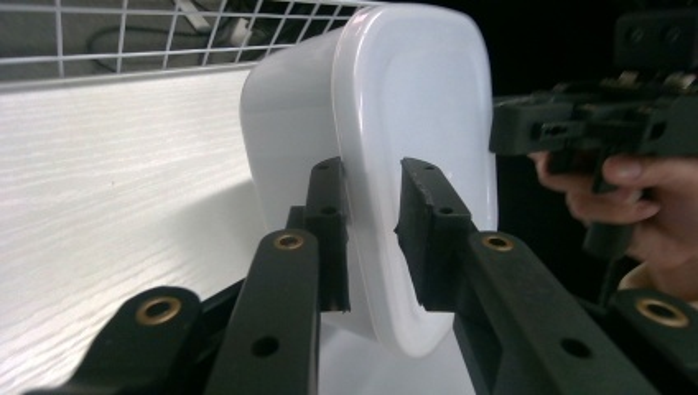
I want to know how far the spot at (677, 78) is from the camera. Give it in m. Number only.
0.191

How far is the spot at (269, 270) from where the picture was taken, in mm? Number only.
66

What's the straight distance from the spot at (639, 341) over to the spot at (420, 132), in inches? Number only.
4.4

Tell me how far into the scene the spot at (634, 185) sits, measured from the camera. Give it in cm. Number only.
17.0

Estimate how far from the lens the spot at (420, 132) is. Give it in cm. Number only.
15.2

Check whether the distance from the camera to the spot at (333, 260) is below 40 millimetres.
no

